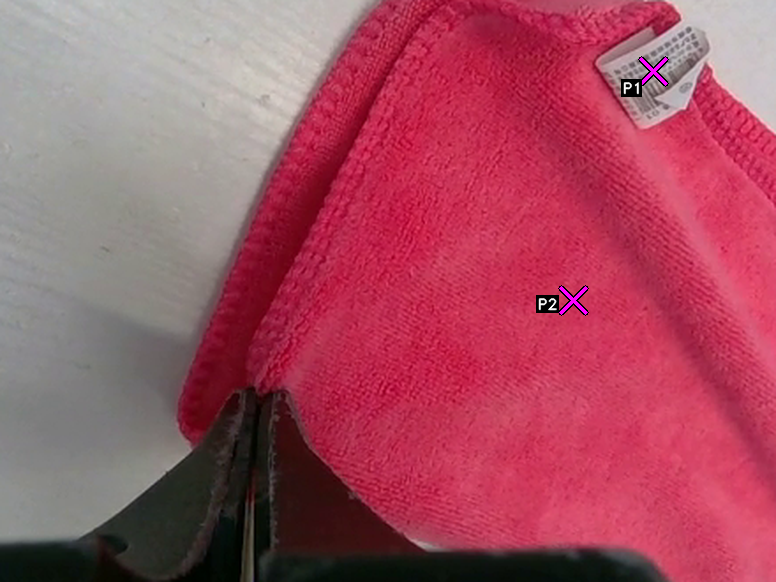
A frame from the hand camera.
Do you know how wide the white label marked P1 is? 2.2 cm
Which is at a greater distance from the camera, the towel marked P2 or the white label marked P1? the towel
